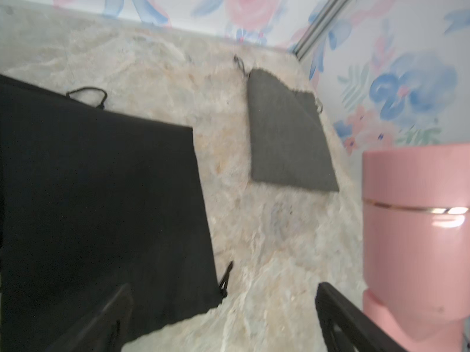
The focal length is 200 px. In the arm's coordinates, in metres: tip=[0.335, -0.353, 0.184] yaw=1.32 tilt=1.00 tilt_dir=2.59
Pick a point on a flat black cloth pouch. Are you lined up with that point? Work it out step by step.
Flat black cloth pouch: at (100, 198)
Where the gripper would land if lowered vertically: (169, 287)
Offset right in the image ≈ -0.087 m
Offset up in the image ≈ 0.084 m
Image right, in the arm's axes = (cos(yaw), sin(yaw)) = (cos(1.32), sin(1.32)) = (0.248, 0.969)
Image up, in the arm's axes = (-sin(yaw), cos(yaw)) = (-0.969, 0.248)
Move = offset right · image right + offset up · image up = -0.087 · (0.248, 0.969) + 0.084 · (-0.969, 0.248) = (-0.103, -0.063) m
Target = tip + move = (0.335, -0.353) + (-0.103, -0.063) = (0.232, -0.416) m
Distance to move = √((-0.103)² + (-0.063)²) = 0.121 m
Lined up (within 0.02 m)? 0.121 ≥ 0.02, so no
